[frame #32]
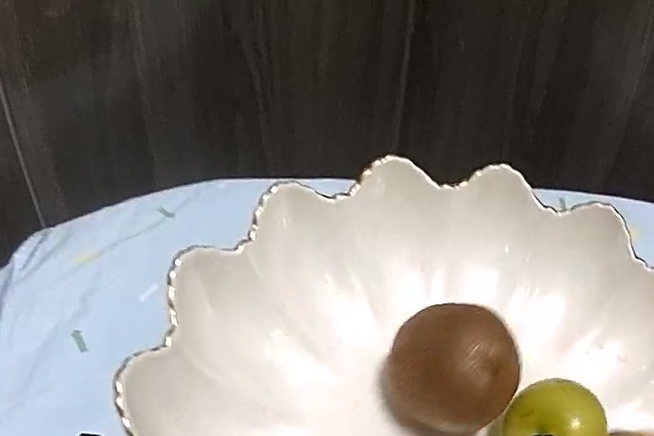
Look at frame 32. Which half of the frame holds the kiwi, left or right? Right
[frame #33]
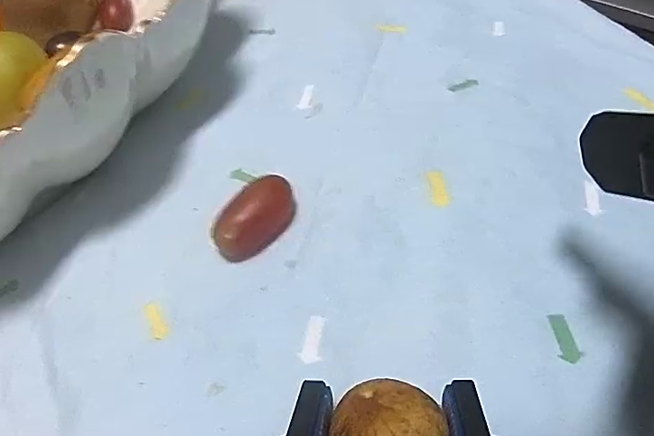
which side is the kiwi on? Left
